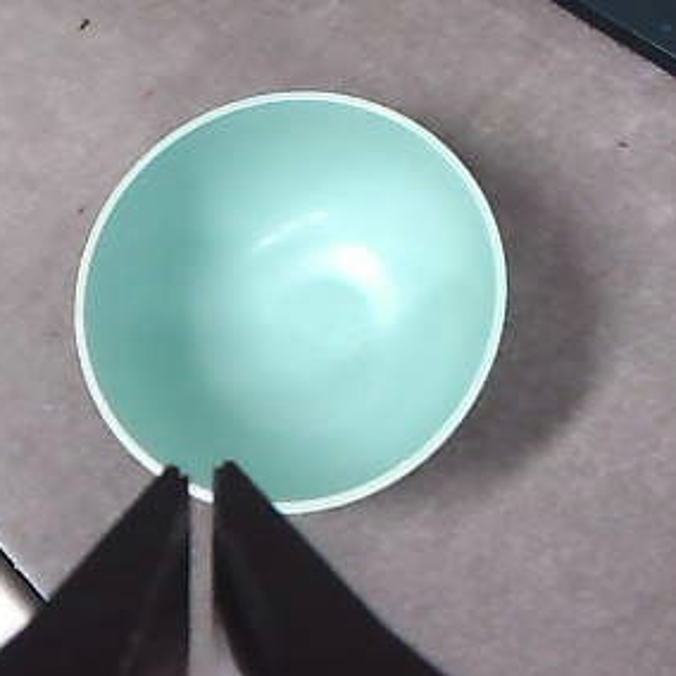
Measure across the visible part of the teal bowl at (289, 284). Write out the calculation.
Physical size ≈ 11.6 cm
Edge pixels: (82, 268), (501, 331)
Size in the image = √((501 − 82)² + (331 − 268)²) = 424 px
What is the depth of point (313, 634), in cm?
8.4
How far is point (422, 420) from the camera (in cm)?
28.2
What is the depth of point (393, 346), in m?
0.324
